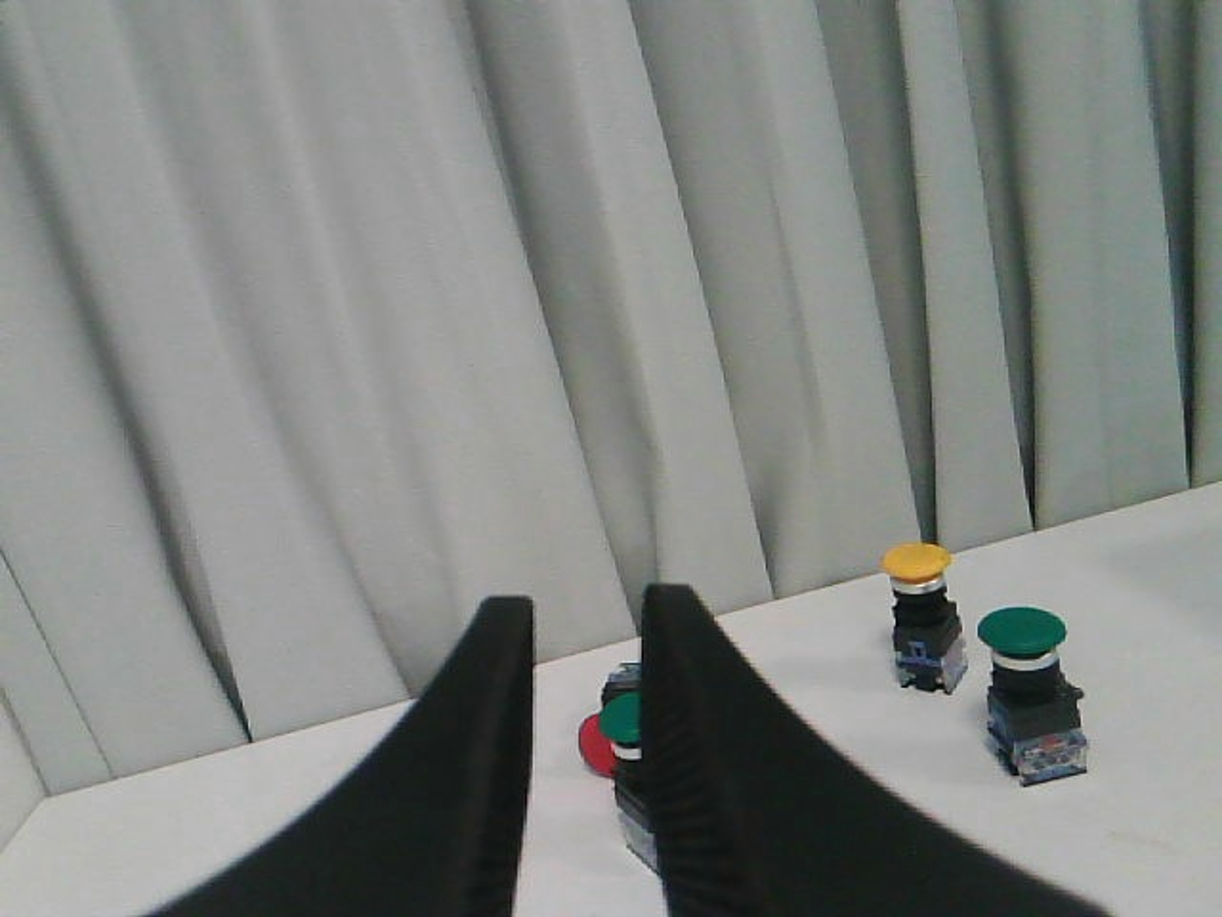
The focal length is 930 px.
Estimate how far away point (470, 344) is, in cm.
61.0
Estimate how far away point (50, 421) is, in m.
0.589
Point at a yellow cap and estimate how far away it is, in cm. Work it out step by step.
Location: (913, 562)
Edge pixels: (883, 562), (949, 562)
Size in pixels = 949 - 883 = 66 px
True size: about 3.6 cm
Distance from the camera = focal length * true size / size in pixels = 930 * 3.6 / 66 = 50.7 cm
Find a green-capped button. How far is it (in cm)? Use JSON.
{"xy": [1016, 631], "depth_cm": 44.1}
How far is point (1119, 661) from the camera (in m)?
0.524
